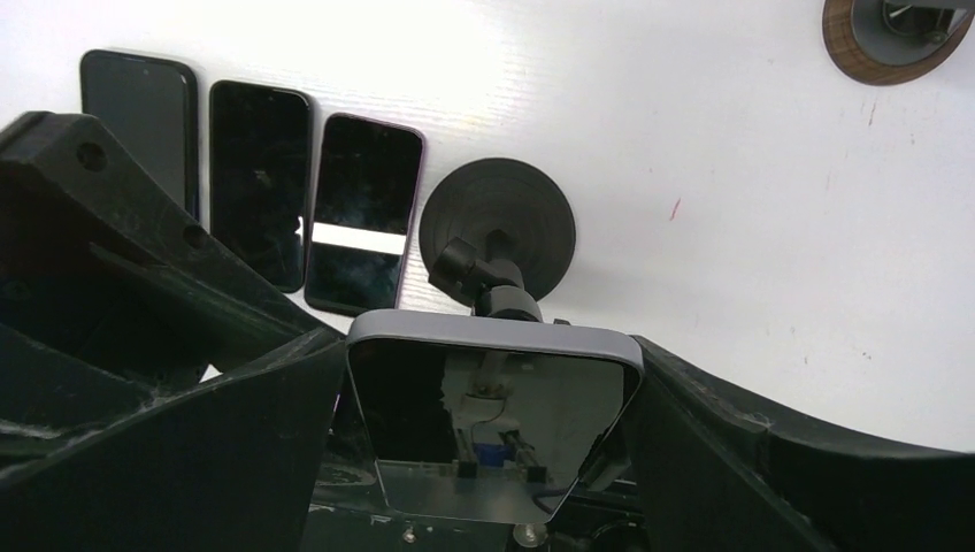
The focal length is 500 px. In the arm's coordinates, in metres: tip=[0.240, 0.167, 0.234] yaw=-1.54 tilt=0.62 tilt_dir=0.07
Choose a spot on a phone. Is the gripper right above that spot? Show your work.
Phone: pixel (262, 115)
Going straight down, the gripper lands at: (475, 334)
Offset right in the image ≈ -0.156 m
Offset up in the image ≈ 0.074 m
Image right, in the arm's axes = (cos(yaw), sin(yaw)) = (cos(-1.54), sin(-1.54)) = (0.031, -1.000)
Image up, in the arm's axes = (-sin(yaw), cos(yaw)) = (1.000, 0.031)
Move = offset right * image right + offset up * image up = -0.156 * (0.031, -1.000) + 0.074 * (1.000, 0.031) = (0.069, 0.158) m
New position = tip + move = (0.240, 0.167) + (0.069, 0.158) = (0.309, 0.325) m
Length of the move = sqrt(0.069^2 + 0.158^2) = 0.172 m
Lined up (within 0.02 m)? 0.172 >= 0.02, so no
